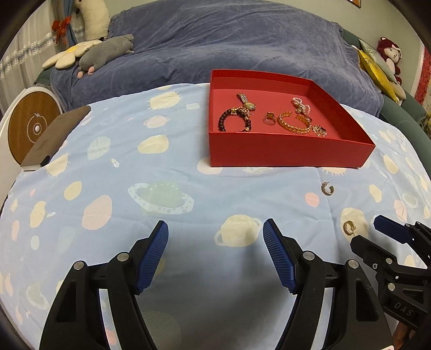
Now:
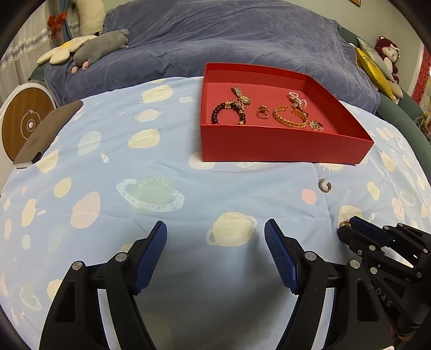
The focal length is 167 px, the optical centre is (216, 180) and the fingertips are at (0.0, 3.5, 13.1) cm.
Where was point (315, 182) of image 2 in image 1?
[318, 185]
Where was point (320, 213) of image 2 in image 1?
[323, 216]
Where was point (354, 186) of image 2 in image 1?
[356, 189]
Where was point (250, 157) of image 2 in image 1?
[256, 162]
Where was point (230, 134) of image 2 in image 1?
[237, 140]
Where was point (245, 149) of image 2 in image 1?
[251, 155]
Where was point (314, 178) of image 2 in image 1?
[317, 181]
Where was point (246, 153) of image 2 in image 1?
[252, 159]
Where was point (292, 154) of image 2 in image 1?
[296, 159]
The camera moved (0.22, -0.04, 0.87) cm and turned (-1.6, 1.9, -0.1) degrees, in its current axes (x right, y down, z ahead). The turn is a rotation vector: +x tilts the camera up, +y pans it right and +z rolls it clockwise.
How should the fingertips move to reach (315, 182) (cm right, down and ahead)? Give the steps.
In image 1: (318, 185)
Lens distortion: too large to triangulate
Depth by eye ≈ 17.3 cm
Right of the camera ≈ 11.8 cm
Down from the camera ≈ 0.1 cm
Offset = (right, down, depth) − fingertips = (11.8, 0.1, 17.3) − (0.0, 3.5, 13.1) = (11.8, -3.4, 4.2) cm
Is that point where the fingertips would close? no
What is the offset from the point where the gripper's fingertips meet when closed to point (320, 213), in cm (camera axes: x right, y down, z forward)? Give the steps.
In image 1: (323, 216)
Lens distortion: too large to triangulate
Depth by eye ≈ 15.0 cm
Right of the camera ≈ 11.1 cm
Down from the camera ≈ 3.5 cm
Offset = (right, down, depth) − fingertips = (11.1, 3.5, 15.0) − (0.0, 3.5, 13.1) = (11.1, 0.0, 1.9) cm
Is that point where the fingertips would close? no
